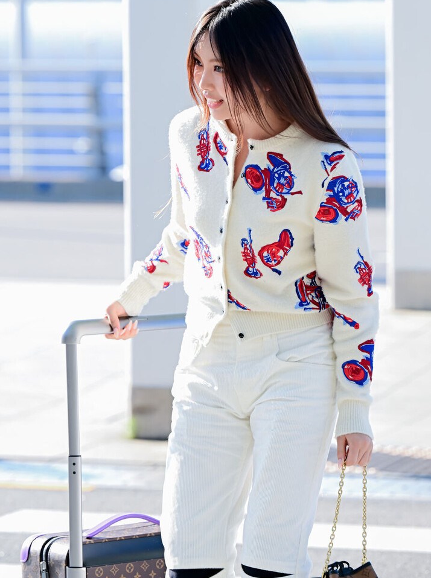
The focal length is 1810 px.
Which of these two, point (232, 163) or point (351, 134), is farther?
point (351, 134)

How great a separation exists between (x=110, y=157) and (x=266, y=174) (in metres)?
34.7

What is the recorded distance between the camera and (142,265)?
5.26 metres

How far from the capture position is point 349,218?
4356 millimetres

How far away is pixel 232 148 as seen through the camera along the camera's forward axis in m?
4.54

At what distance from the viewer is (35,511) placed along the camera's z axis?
29.0 ft

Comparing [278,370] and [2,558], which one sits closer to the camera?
[278,370]

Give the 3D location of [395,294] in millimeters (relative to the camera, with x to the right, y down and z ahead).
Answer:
(1717, 55, 17253)

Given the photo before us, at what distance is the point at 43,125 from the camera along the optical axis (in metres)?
40.0

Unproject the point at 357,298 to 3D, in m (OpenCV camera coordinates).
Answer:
(0.35, 0.02, 4.43)

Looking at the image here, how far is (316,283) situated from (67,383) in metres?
0.86

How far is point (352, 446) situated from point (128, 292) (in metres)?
1.06

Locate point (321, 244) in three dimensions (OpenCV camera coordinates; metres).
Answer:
(0.26, -0.11, 4.39)

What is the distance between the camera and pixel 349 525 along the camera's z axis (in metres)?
8.46

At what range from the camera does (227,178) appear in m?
4.53

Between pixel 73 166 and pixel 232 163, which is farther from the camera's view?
pixel 73 166

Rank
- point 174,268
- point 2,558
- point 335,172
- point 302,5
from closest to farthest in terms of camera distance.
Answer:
point 335,172 < point 174,268 < point 2,558 < point 302,5

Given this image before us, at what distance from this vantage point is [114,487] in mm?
9341

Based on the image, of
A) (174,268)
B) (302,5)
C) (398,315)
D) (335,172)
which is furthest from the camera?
(302,5)

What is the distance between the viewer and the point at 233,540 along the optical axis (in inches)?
181

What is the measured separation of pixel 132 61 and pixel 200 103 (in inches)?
213

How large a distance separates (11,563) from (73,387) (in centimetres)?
288

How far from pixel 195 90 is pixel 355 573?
4.23 ft
